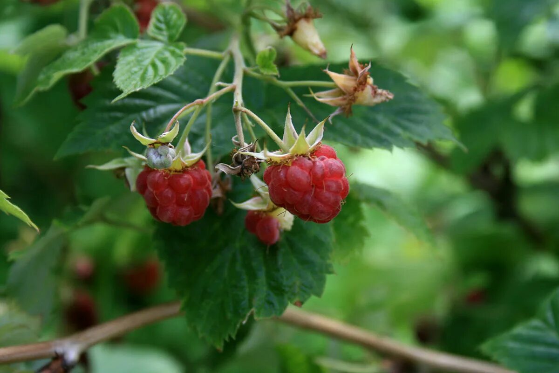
Query: Quick sanity check: the withered flower at (352, 88) more than 83 millimeters out from the camera?
Result: Yes.
Query: Compute the depth difference, pixel (351, 203) minus the red raspberry at (310, 184).
Result: 55 millimeters.
Query: Tell me the distance between the camera and the fruit stalk at (237, 86).
Result: 202 millimeters.
Query: Check whether the distance from the camera to pixel (357, 236) is below 490 millimeters.
Result: Yes.
Query: If I drew a straight line from the fruit stalk at (237, 86) to the withered flower at (352, 88), how long would it be?
Result: 26 millimeters.
Query: The red raspberry at (310, 184) is how far from pixel (357, 236)?
Result: 55 millimeters.
Query: Please verify whether the lens is less than 80 millimeters from pixel (221, 279).
Result: No.
Query: Tell me the distance between pixel (221, 279) and pixel (351, 203).
Result: 45 millimeters.
